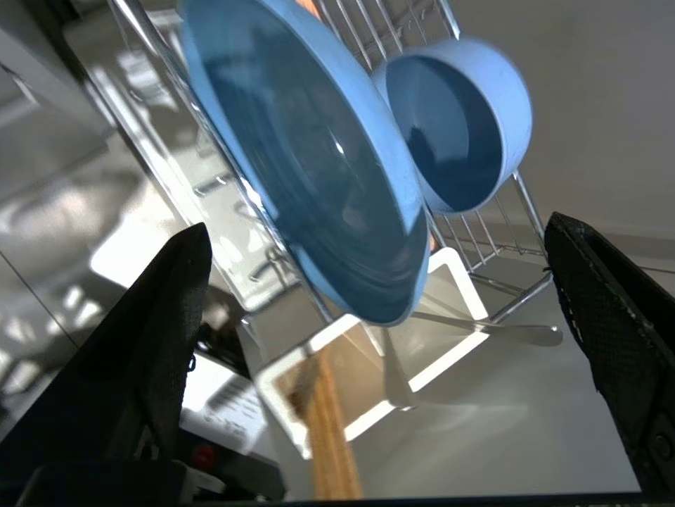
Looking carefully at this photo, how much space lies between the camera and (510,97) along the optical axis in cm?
25.1

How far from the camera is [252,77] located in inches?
10.58

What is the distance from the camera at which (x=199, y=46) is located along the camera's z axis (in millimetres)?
266

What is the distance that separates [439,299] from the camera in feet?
1.086

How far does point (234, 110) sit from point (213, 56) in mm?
35

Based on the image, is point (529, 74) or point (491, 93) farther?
point (529, 74)

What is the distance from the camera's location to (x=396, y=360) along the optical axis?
0.332 meters

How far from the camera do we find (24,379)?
80.1 centimetres

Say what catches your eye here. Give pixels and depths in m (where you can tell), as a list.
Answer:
- light-blue plate (305, 155): 0.290 m
- silver spoon (515, 330)
- white caddy (445, 356): 0.324 m
- matching bowl (459, 133)

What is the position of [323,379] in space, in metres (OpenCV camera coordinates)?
(-0.009, 0.087, 0.314)

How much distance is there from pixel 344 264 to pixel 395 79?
5.01 inches

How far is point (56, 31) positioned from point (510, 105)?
62.4cm

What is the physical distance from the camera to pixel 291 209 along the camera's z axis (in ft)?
1.051

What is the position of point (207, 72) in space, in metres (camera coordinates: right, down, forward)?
(-0.079, -0.110, 0.282)

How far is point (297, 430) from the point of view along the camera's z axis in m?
0.306

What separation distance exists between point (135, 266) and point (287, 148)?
24.35 inches
